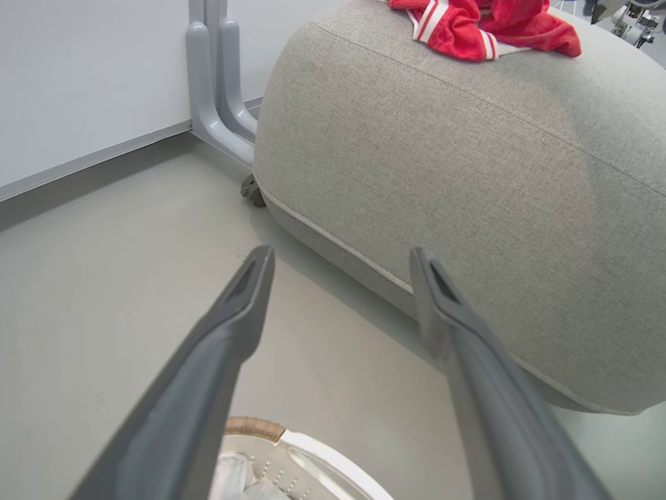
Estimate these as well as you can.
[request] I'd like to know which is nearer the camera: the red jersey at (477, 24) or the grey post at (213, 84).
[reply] the red jersey
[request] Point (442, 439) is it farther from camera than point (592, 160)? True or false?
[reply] true
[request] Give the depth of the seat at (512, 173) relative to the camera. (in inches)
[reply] 11.7 inches
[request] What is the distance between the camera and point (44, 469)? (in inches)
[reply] 11.6 inches
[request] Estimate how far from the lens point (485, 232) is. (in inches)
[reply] 12.8 inches
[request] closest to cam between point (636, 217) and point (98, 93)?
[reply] point (636, 217)
